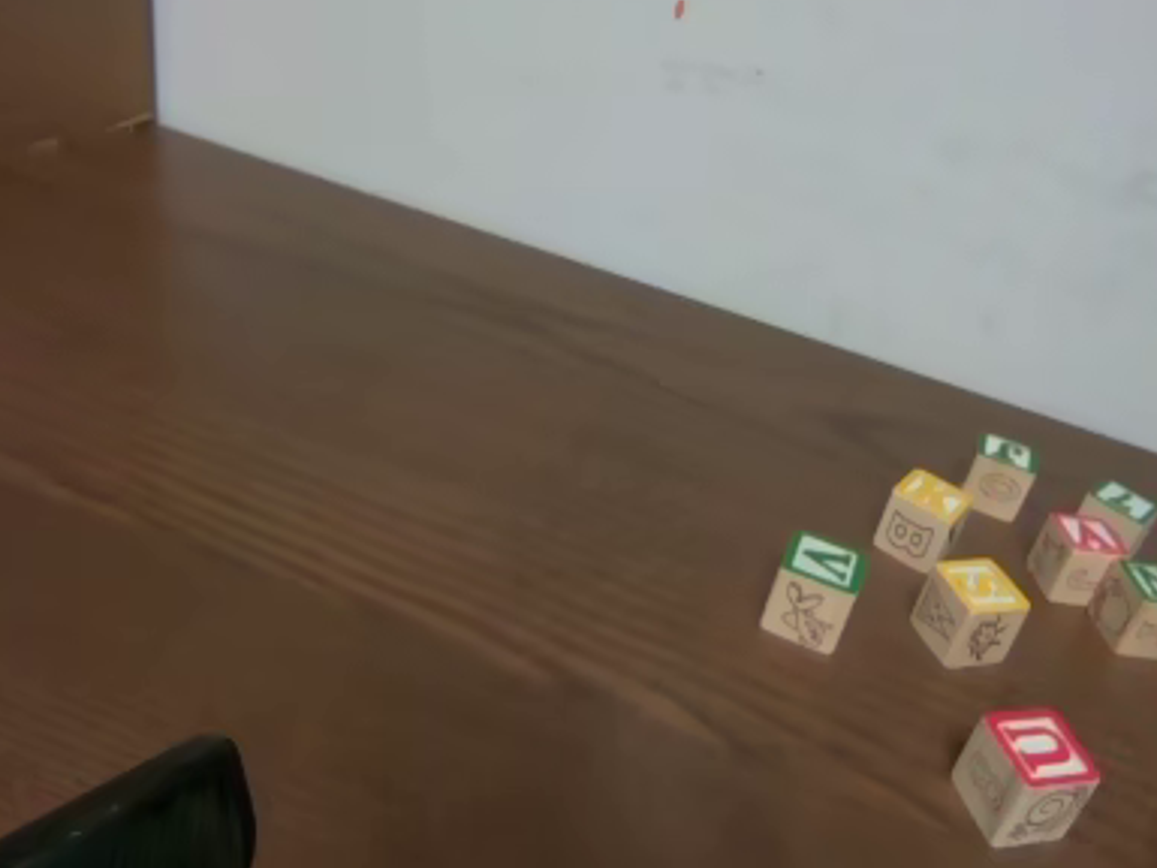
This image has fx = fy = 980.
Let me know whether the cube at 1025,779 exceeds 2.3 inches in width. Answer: No.
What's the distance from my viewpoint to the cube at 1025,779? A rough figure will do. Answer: The camera is 12 inches from the cube at 1025,779.
